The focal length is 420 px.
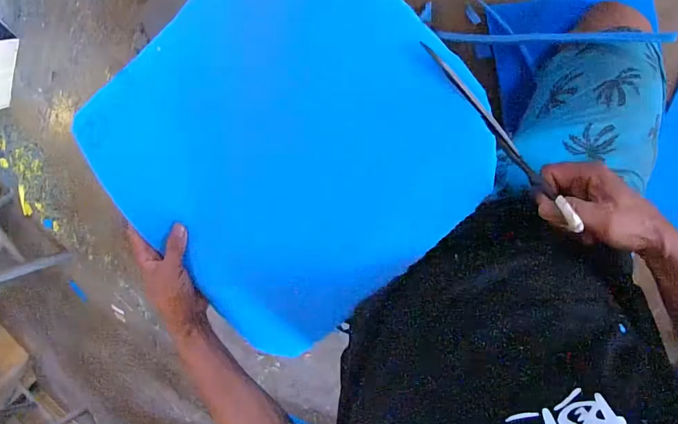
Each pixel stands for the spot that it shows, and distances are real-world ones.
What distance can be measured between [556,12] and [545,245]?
40.3 cm

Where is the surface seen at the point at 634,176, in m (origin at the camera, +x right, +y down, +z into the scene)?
(0.330, -0.033, 0.391)

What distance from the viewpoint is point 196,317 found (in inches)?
17.76

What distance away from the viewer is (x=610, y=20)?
476 mm

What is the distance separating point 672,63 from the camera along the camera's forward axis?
505mm

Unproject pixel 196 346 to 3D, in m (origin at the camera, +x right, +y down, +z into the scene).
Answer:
(-0.162, 0.149, 0.434)

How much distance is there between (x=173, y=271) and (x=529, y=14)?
0.607m

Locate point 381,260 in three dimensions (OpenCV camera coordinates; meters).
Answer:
(0.039, 0.046, 0.400)

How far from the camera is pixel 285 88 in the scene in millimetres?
397

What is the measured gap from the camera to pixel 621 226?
28.7 cm

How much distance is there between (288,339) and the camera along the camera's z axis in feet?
1.517

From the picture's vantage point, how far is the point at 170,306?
1.475 ft

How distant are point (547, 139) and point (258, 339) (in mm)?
396

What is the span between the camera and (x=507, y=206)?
1.240 ft

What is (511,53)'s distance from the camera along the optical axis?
0.572 m
